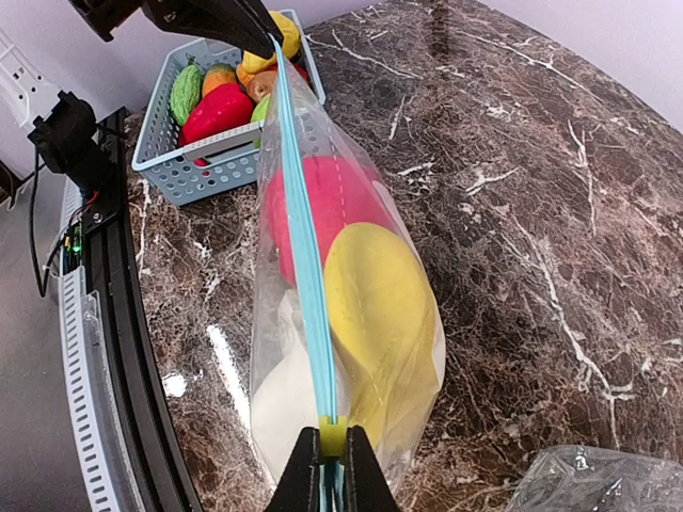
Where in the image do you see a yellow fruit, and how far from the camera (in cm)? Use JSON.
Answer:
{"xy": [379, 309], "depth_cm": 14.2}

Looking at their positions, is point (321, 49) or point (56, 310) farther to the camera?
point (321, 49)

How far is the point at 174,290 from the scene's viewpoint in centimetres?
34.5

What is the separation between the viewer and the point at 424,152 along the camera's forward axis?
374 millimetres

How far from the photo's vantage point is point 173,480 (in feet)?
0.82

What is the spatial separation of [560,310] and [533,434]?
0.344 feet

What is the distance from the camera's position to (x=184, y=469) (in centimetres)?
25.4

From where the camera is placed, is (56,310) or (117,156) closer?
(56,310)

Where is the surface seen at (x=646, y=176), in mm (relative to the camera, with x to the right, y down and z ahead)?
(361, -92, 304)

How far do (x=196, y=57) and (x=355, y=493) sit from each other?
59.9cm

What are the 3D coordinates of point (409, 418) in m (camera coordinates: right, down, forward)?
(0.032, 0.066, 0.138)

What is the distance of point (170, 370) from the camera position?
0.995ft

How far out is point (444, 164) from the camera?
0.36 meters

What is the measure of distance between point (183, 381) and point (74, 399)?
146 millimetres

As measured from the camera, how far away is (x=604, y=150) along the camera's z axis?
332 mm

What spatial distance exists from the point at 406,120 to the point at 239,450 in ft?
1.26

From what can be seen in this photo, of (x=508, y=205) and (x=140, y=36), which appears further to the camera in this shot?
(x=140, y=36)

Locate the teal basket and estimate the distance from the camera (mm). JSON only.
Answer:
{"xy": [203, 176], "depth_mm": 364}

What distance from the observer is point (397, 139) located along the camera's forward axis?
391 mm
